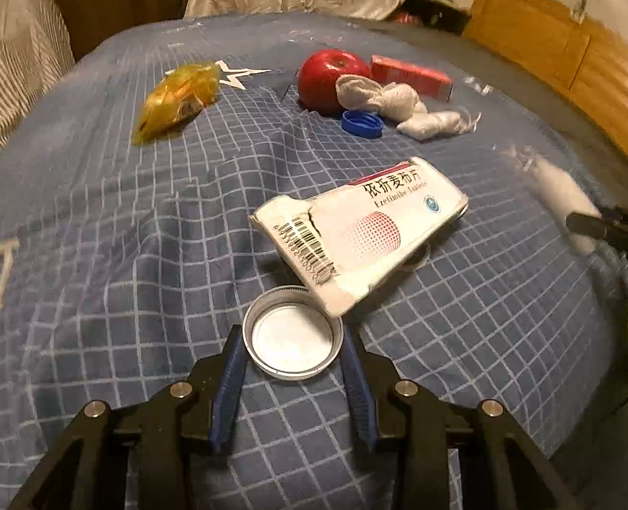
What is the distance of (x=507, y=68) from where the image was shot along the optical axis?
0.863m

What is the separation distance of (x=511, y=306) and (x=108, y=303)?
0.200 metres

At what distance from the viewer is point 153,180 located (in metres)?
0.171

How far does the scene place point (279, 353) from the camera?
0.108 m

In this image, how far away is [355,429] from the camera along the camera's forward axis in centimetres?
9.3

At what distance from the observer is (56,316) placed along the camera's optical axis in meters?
0.100

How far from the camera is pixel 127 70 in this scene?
0.346 m

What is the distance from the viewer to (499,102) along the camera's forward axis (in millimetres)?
468

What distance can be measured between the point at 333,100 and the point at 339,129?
0.036 meters

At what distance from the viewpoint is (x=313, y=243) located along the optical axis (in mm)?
118

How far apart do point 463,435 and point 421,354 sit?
0.055 m

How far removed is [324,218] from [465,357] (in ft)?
0.294

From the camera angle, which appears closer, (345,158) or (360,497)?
(360,497)

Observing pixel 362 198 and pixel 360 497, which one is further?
pixel 362 198

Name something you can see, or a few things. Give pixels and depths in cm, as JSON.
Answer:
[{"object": "white cap", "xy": [292, 346], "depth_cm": 11.1}]

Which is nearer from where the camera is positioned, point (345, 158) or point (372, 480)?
point (372, 480)

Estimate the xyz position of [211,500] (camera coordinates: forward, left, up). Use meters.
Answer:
(0.069, 0.033, -0.082)

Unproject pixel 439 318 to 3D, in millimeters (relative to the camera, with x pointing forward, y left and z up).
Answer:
(130, -60, -29)
